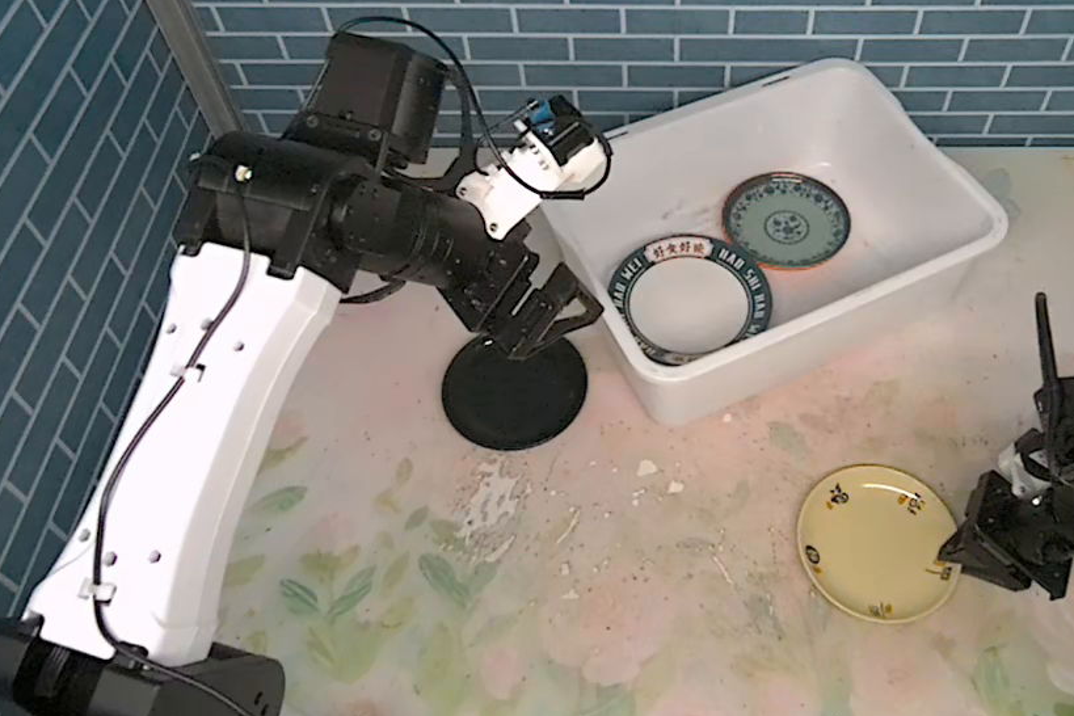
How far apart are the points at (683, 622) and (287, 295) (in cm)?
56.0
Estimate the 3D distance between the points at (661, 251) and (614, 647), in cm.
43.1
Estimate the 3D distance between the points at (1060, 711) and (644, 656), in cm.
35.7
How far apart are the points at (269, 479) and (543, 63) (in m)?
0.553
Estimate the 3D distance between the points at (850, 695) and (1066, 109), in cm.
76.7
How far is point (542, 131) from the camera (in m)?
0.597
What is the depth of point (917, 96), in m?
1.212
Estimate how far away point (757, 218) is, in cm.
115.8
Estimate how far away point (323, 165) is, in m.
0.459
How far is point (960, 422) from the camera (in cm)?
99.7
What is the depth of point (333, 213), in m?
0.459
